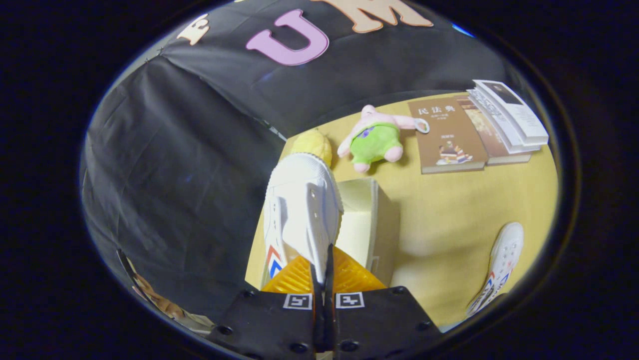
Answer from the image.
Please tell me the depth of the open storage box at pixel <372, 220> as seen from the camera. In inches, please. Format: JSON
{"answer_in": 7.5}
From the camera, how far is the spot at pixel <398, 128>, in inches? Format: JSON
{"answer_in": 13.6}
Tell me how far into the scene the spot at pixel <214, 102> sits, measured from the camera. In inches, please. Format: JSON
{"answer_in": 24.5}
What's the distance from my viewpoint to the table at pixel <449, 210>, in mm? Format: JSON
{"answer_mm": 263}
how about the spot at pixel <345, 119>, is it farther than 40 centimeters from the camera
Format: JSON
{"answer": true}
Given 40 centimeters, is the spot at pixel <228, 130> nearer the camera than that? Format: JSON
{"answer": false}
